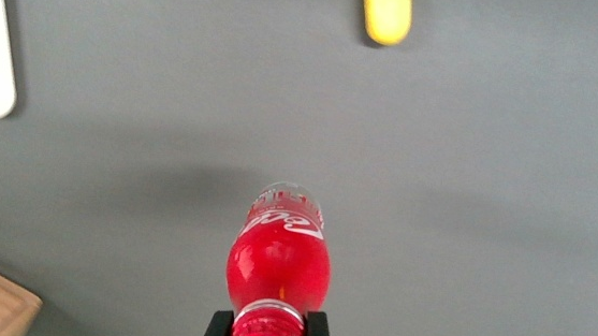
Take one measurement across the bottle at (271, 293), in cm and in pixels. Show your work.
Actual span: about 4.2 cm
Edges: (229, 293), (326, 293)
Apparent span = 326 - 229 = 97 px
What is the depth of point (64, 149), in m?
0.525
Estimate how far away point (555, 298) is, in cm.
59.7
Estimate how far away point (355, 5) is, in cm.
46.2
